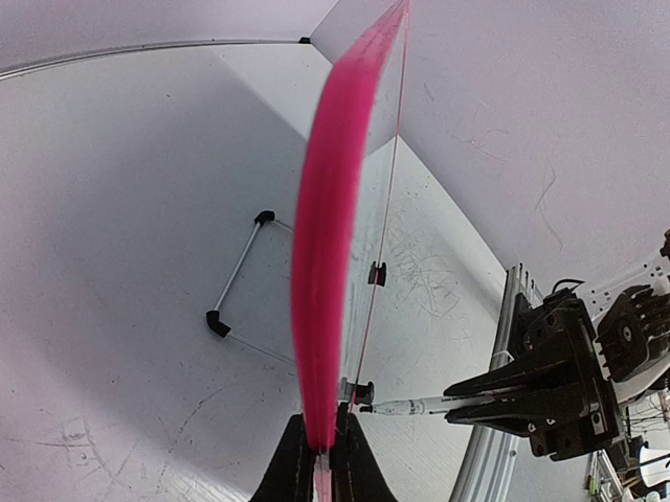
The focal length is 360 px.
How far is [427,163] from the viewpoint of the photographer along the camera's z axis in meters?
0.775

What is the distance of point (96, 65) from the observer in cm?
34.6

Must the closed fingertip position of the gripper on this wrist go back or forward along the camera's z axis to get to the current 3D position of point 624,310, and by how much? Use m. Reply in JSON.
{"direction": "forward", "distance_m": 0.028}

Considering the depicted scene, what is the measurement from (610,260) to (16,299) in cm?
98.7

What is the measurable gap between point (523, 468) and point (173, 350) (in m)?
0.559

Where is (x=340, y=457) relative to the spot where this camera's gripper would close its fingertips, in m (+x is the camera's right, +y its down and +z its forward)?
(0.003, -0.004, -0.024)

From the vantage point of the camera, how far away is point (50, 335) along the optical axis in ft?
0.667

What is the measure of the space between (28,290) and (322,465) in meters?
0.264

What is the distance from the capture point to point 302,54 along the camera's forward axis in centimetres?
68.4

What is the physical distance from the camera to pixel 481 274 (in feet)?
2.155

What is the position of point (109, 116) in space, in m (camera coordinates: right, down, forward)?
(-0.239, -0.142, 0.327)

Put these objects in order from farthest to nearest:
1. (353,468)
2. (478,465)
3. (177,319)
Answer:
(478,465) > (177,319) > (353,468)

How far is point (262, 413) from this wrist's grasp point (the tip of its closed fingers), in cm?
21.3

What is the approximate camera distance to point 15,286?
0.654ft

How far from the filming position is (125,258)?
0.891ft

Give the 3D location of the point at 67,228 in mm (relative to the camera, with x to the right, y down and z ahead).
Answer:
(-220, -14, 249)

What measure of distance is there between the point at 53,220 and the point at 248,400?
9.00 inches

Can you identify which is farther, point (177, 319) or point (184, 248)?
point (184, 248)

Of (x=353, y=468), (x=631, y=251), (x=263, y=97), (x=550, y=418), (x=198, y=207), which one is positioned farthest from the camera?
(x=631, y=251)

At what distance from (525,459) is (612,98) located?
27.37 inches

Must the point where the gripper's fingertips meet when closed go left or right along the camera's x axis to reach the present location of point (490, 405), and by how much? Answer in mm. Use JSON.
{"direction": "right", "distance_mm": 92}

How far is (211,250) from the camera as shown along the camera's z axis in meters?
0.332

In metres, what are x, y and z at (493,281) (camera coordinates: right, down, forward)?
(0.347, 0.077, 0.679)

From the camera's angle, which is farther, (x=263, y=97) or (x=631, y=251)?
(x=631, y=251)

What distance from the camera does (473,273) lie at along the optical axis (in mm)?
638

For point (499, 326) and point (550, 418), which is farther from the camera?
point (499, 326)

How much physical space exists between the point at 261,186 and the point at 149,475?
0.325m
